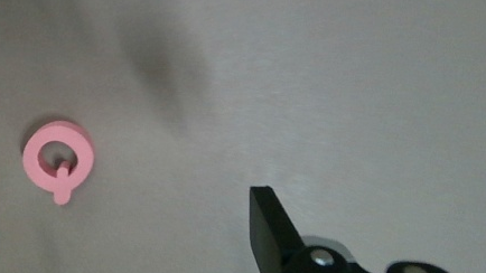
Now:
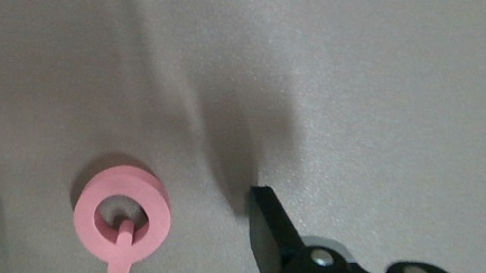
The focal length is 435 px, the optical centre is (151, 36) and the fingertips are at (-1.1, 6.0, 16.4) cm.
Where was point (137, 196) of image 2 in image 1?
[67, 141]
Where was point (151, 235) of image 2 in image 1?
[81, 167]
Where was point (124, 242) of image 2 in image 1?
[62, 175]
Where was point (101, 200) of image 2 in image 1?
[41, 146]
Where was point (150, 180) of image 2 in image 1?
[76, 127]
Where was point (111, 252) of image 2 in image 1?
[54, 184]
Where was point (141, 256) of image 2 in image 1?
[77, 184]
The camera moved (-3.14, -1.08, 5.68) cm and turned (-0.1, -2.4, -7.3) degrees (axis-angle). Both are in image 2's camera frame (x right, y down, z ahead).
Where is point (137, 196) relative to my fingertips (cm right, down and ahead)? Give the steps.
Same point in image 1: (67, 141)
Lens distortion: small
Without the rotation = (67, 141) rotated by (0.1, 2.4, 7.3) degrees = (73, 129)
Disparity in y = 129 - 196 = -67 px
Pixels from centre = 129 - 36 = 93 px
Depth = (focal length * move down - pixels from centre * move ahead) / disparity = (435 * (-1.08) - 93 * 5.68) / (-67) = (-469.8 - 528.24) / (-67) = -998.04 / (-67) = 14.9 cm
Right of the camera = (x - centre x) * depth / focal length = (137 - 151) * 14.9 / 435 = -0.5 cm
Down from the camera = (y - centre y) * depth / focal length = (196 - 36) * 14.9 / 435 = 5.5 cm
Offset = (right, down, depth) - fingertips = (-0.5, 5.5, 14.9) - (-1.1, 6.0, 16.4) = (0.6, -0.5, -1.5) cm
Between the fingers? yes
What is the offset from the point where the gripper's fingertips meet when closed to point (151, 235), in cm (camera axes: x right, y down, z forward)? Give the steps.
Same point in image 1: (81, 167)
Lens distortion: small
Without the rotation = (81, 167) rotated by (0.1, 2.4, 7.3) degrees = (84, 157)
Disparity in y = 157 - 235 = -78 px
Pixels from centre = 157 - 36 = 121 px
Depth = (focal length * move down - pixels from centre * move ahead) / disparity = (435 * (-1.08) - 121 * 5.68) / (-78) = (-469.8 - 687.28) / (-78) = -1157.08 / (-78) = 14.8 cm
Right of the camera = (x - centre x) * depth / focal length = (151 - 151) * 14.8 / 435 = 0.0 cm
Down from the camera = (y - centre y) * depth / focal length = (235 - 36) * 14.8 / 435 = 6.8 cm
Offset = (right, down, depth) - fingertips = (0.0, 6.8, 14.8) - (-1.1, 6.0, 16.4) = (1.1, 0.8, -1.6) cm
Between the fingers? yes
